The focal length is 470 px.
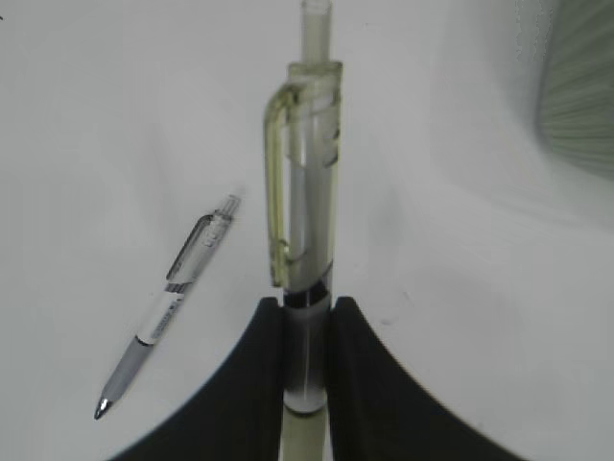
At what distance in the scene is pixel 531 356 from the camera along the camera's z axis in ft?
0.893

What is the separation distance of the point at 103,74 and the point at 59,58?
25 mm

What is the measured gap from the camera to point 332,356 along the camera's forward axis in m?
0.098

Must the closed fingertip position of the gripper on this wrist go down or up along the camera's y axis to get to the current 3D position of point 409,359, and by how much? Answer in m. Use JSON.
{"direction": "down", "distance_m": 0.060}

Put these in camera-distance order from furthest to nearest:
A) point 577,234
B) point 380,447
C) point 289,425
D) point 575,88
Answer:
point 577,234, point 575,88, point 289,425, point 380,447

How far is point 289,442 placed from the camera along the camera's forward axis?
0.401 feet

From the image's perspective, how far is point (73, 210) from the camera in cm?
26.8

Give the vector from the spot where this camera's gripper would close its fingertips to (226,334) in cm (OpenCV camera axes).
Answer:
(-4.6, 4.5, 15.2)

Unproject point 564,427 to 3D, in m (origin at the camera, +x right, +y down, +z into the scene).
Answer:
(0.149, 0.125, 0.276)

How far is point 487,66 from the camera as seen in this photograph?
0.837 feet

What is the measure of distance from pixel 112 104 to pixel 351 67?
13.3 cm

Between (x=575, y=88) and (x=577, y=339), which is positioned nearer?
(x=575, y=88)

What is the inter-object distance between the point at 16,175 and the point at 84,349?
0.106 metres

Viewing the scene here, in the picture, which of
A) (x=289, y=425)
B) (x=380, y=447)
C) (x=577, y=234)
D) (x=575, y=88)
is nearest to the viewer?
(x=380, y=447)

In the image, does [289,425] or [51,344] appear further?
[51,344]

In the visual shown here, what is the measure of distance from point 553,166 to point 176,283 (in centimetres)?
21.7

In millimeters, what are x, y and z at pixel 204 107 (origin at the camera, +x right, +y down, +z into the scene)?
(-57, -58, 260)

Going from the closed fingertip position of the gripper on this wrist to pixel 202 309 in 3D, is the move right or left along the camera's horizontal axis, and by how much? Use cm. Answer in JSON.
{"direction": "left", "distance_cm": 6.0}

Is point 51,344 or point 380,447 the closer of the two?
point 380,447

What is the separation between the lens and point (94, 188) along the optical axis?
0.266m

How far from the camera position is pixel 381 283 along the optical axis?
26.9cm

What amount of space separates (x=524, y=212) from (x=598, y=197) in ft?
0.133

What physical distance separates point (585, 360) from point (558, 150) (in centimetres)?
12.2

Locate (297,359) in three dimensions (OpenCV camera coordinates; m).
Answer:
(-0.003, 0.034, 0.110)

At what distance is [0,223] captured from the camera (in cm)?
27.0

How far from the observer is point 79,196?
26.7 cm

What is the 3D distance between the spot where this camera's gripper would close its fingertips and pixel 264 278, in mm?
151
